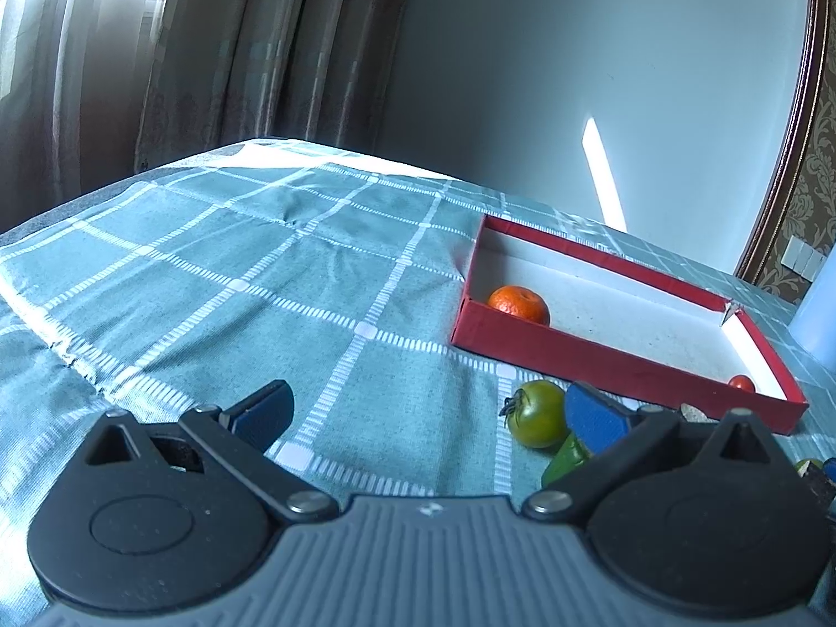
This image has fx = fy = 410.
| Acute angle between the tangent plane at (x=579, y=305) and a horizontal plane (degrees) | 1 |
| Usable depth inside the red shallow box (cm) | 3.1 |
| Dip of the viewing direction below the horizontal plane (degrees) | 31 |
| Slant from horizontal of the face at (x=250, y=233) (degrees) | 0 |
